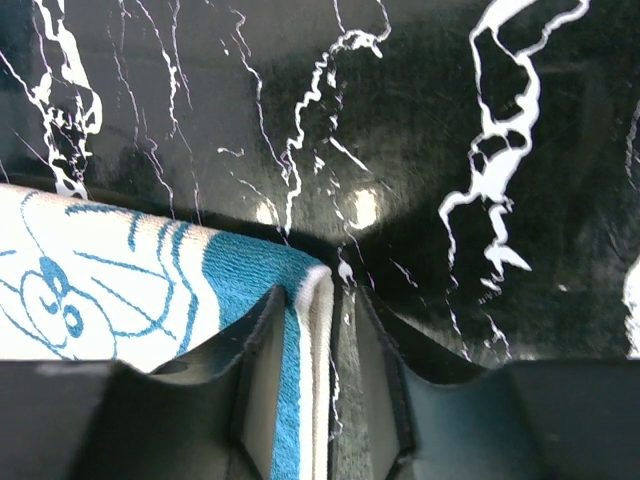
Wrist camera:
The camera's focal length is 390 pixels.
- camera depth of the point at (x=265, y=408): 9.0 cm
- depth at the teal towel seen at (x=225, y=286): 16.5 cm
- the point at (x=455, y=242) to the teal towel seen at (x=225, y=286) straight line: 9.4 cm
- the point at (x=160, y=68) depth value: 16.4 cm
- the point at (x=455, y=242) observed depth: 13.0 cm
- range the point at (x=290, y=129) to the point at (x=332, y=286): 6.3 cm
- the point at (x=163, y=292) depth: 18.7 cm
